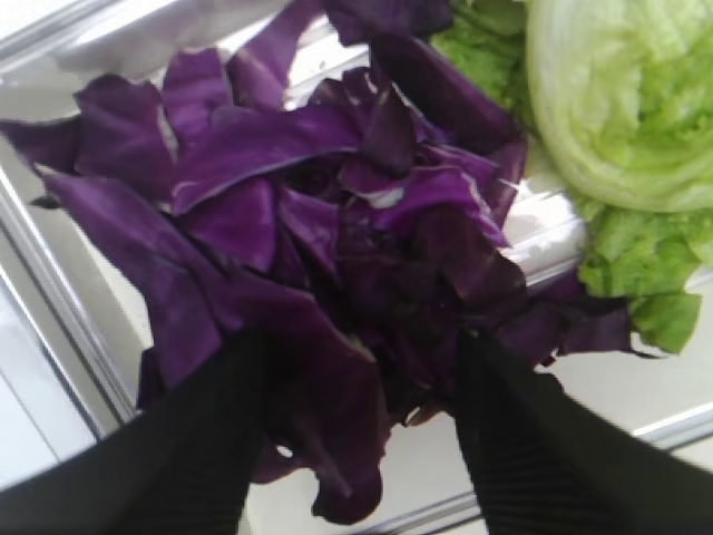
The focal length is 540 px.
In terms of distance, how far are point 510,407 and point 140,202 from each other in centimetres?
8.5

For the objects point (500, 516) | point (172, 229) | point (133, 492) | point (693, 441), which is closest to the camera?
point (133, 492)

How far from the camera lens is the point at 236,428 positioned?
9.7cm

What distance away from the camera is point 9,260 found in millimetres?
147

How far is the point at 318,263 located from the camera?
0.123 metres

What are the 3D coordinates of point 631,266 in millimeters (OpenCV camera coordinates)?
(73, 7, 147)

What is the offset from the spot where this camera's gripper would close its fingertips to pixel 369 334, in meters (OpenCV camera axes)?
(0.002, -0.006, 0.009)

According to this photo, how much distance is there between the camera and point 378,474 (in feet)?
0.431

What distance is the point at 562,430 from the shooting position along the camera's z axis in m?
0.076

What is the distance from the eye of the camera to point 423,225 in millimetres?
138

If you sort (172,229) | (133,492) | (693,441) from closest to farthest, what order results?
(133,492), (172,229), (693,441)

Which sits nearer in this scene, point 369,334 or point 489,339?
point 489,339

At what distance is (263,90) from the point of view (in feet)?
0.474

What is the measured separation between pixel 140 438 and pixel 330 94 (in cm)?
8.9

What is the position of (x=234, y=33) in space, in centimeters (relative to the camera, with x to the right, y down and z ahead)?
(-3.3, -5.6, 14.7)

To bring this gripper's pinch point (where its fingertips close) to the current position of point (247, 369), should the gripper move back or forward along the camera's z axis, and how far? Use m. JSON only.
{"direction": "back", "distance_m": 0.018}

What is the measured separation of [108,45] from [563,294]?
130mm

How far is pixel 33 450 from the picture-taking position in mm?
184

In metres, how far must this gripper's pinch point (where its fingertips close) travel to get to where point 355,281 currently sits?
0.019

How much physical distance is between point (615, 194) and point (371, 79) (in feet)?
0.218

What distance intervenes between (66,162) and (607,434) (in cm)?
12.0

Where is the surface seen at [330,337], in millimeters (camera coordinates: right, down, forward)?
(-6, 21, 118)

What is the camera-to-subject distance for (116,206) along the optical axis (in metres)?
0.118

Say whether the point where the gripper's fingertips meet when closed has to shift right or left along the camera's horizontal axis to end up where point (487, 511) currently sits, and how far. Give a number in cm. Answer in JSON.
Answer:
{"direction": "right", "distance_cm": 2.2}

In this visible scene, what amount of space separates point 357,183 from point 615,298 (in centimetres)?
7.6

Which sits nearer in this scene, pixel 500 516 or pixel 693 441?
pixel 500 516

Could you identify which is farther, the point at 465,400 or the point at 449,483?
the point at 449,483
